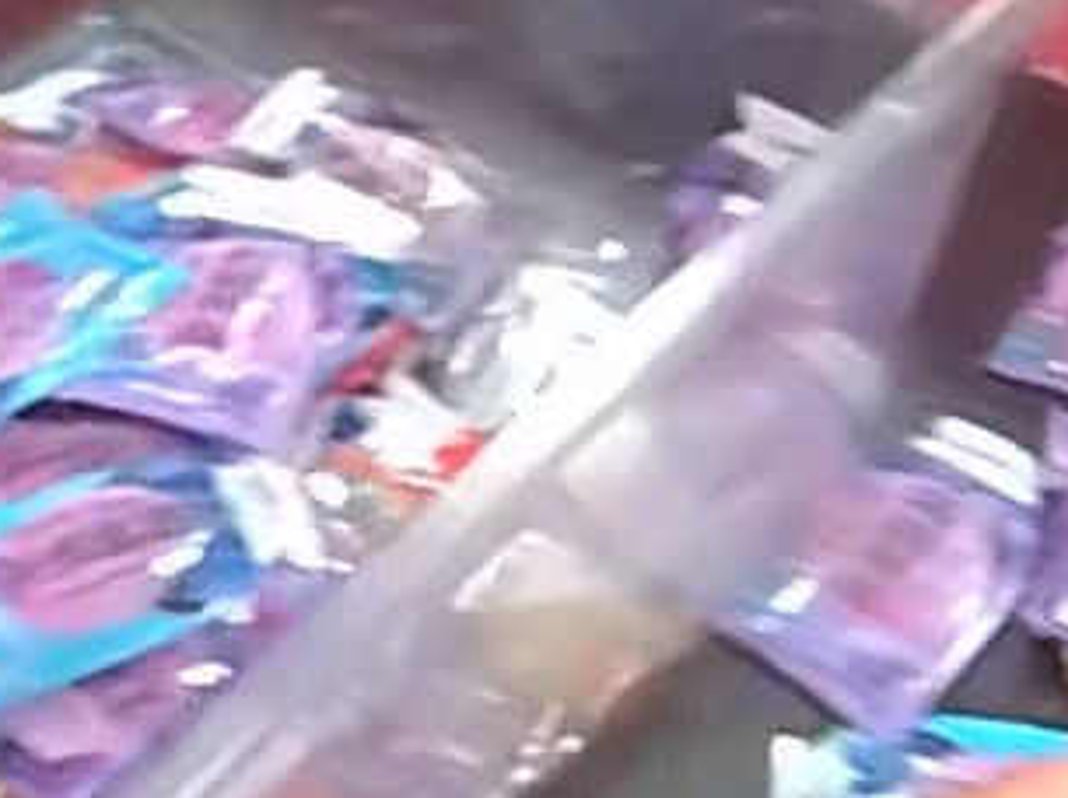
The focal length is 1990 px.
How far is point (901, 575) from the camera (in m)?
0.409
